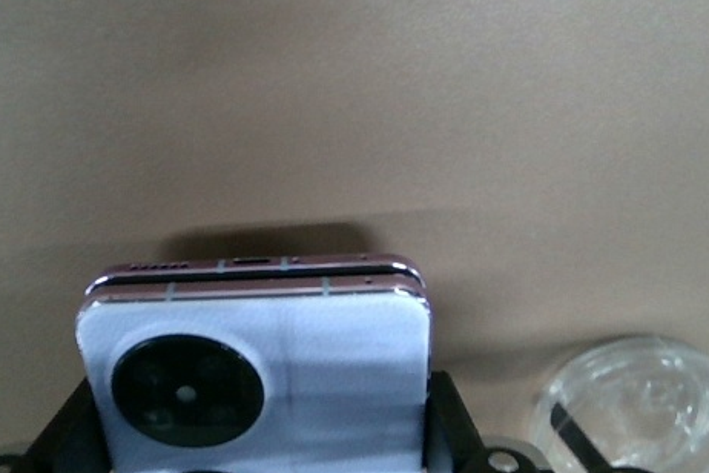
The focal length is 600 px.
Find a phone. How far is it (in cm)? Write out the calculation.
Location: (261, 401)
Endpoints: (95, 399), (425, 399)
Size in pixels = 425 - 95 = 330 px
Actual size ≈ 7.2 cm
Distance = focal length · actual size / size in pixels = 600 · 7.2 / 330 = 13.1 cm
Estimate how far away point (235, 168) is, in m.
0.14
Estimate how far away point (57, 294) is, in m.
0.15
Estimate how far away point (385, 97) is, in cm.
13.9
